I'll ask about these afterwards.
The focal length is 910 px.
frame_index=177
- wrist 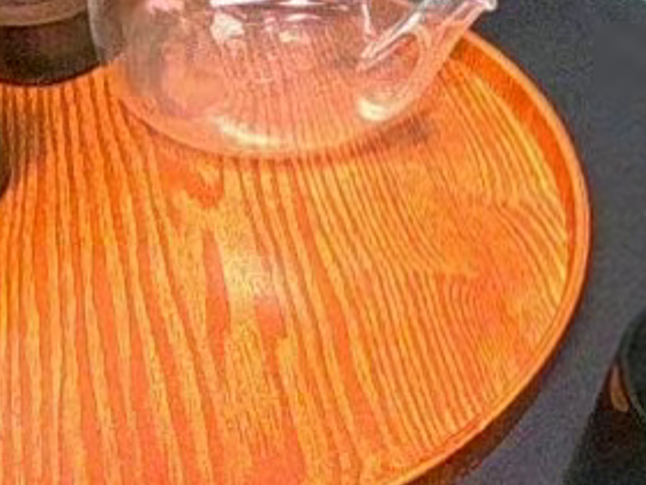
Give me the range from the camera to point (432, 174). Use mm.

I'd say 356 mm.

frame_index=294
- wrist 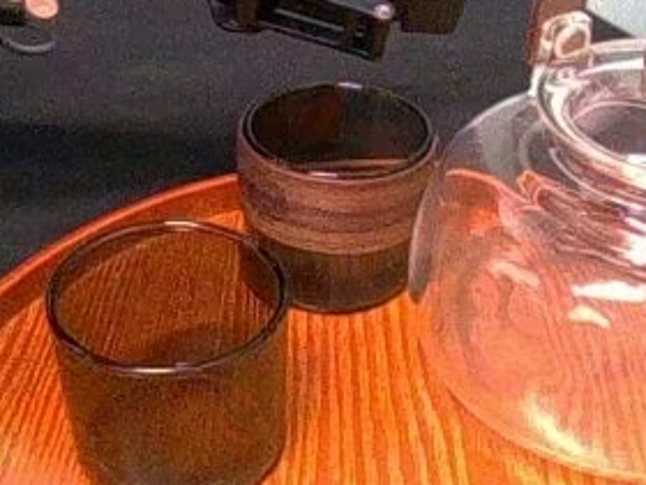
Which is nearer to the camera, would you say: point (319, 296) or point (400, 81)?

Pretty sure it's point (319, 296).

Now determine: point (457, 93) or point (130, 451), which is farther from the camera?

Point (457, 93), I'd say.

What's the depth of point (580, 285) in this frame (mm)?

About 253 mm from the camera.

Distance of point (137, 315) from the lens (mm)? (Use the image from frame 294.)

Its depth is about 288 mm.

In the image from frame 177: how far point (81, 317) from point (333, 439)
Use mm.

Approximately 97 mm.

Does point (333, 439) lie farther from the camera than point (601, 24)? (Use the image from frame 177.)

no

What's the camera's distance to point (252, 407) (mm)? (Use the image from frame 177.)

About 271 mm.

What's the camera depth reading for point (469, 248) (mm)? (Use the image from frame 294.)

Somewhere near 278 mm.

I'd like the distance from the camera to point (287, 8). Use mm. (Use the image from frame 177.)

Depth: 324 mm.

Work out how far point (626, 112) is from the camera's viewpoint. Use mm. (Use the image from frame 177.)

Its depth is about 390 mm.

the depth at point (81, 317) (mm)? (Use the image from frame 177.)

Point (81, 317) sits about 299 mm away.

